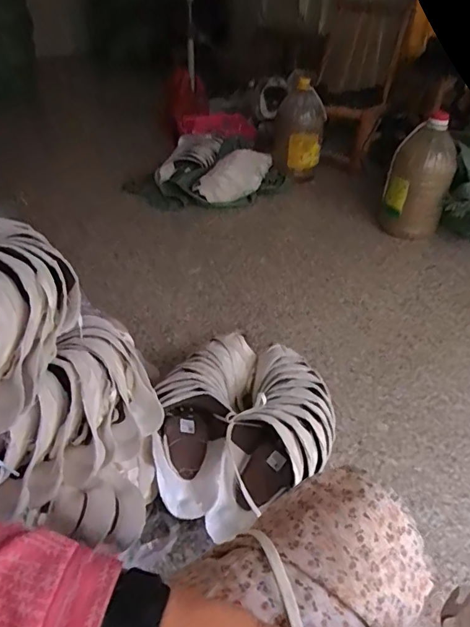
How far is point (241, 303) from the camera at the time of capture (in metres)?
1.256

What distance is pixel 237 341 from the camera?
992 millimetres

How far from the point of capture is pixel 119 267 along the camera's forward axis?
1290 millimetres

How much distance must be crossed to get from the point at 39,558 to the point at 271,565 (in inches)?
6.61

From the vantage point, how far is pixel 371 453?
95.2 centimetres

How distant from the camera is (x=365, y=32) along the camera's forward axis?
83.33 inches

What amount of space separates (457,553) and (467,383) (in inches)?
16.99

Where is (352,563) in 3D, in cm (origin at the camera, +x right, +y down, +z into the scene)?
(8.7, 18.5, 35.0)

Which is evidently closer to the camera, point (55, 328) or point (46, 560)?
point (46, 560)

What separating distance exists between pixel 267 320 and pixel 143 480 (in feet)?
2.000

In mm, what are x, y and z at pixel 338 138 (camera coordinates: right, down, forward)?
(435, -736, 2018)

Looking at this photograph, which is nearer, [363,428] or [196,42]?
[363,428]

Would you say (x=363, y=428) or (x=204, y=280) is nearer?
(x=363, y=428)

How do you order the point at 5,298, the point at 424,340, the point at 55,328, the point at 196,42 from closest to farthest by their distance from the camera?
1. the point at 5,298
2. the point at 55,328
3. the point at 424,340
4. the point at 196,42

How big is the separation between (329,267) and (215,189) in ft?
1.654

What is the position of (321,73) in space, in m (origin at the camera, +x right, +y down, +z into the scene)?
(0.399, -1.102, 2.213)

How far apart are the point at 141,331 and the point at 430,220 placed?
1.032 m

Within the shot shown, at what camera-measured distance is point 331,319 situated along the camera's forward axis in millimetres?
1251

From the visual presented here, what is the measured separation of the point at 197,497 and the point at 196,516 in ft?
0.093

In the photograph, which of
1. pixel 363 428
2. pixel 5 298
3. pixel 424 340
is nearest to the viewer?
pixel 5 298

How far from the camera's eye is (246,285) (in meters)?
1.317

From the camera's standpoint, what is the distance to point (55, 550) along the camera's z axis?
26.9 centimetres

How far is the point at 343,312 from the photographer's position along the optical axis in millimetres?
1275
